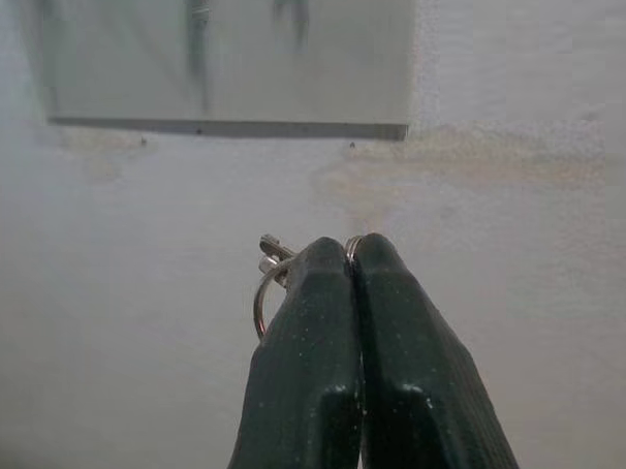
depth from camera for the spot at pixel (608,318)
About 12.1 inches.

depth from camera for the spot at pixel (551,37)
About 9.7 inches.

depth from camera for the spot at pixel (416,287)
About 3.0 inches.

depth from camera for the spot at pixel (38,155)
About 16.6 inches.

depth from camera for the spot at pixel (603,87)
About 9.8 inches.

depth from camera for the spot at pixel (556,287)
About 12.2 inches.

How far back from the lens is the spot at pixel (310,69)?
About 11.6 inches.

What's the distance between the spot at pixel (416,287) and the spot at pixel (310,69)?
About 10.0 inches.

